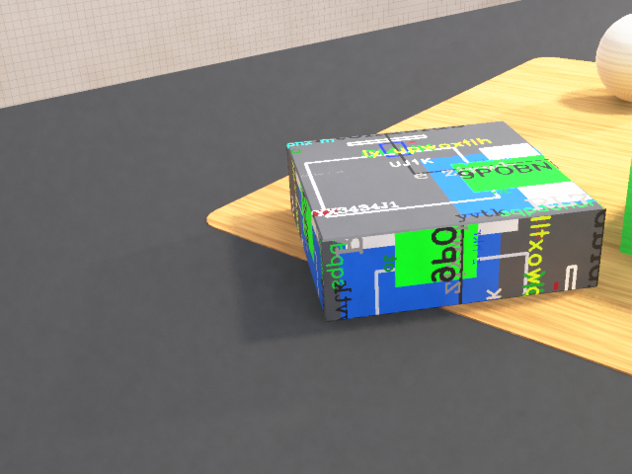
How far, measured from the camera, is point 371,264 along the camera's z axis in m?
0.352

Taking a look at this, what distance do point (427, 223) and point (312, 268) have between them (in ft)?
0.223

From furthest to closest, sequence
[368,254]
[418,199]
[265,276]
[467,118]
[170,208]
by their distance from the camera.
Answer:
[467,118]
[170,208]
[265,276]
[418,199]
[368,254]

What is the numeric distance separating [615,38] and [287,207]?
0.946 feet

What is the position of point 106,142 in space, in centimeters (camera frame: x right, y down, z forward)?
(-15.6, -7.0, 60.2)

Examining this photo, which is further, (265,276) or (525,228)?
(265,276)

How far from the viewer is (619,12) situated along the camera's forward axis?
90.9 centimetres

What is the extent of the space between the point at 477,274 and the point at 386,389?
7.7 centimetres

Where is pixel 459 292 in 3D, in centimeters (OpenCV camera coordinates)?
(6.5, 2.5, 36.5)

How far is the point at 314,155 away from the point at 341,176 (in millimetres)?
34

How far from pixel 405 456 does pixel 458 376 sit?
5.2cm

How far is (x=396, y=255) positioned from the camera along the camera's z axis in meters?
0.352

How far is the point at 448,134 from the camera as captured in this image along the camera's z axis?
0.453 m

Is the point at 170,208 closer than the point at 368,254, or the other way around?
the point at 368,254

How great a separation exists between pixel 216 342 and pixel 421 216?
0.105 metres

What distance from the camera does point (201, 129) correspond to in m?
0.617

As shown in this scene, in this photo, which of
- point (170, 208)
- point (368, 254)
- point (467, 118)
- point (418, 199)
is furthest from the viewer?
point (467, 118)

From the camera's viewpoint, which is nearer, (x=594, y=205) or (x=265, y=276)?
(x=594, y=205)

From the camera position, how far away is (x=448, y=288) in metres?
0.363

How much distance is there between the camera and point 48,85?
272.4cm

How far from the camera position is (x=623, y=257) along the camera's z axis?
40.0 cm

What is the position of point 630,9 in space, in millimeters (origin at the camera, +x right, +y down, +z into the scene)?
(357, -258, 920)

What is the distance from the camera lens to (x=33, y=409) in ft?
1.043
